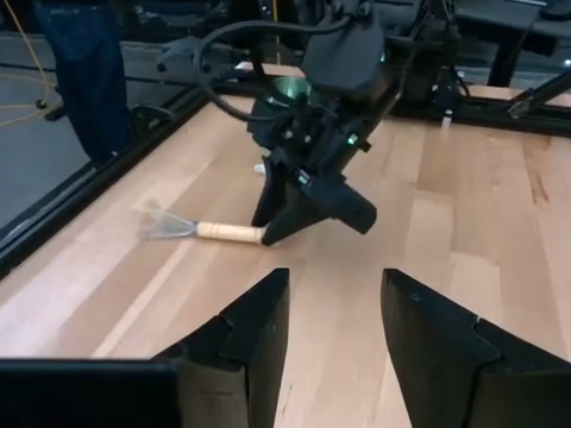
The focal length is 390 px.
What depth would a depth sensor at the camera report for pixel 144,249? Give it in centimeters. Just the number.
42.5
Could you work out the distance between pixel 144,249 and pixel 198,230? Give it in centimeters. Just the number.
6.1
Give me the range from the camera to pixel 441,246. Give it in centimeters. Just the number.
41.3
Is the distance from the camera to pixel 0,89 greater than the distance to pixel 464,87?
Yes.
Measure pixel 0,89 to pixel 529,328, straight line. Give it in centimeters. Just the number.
378.9
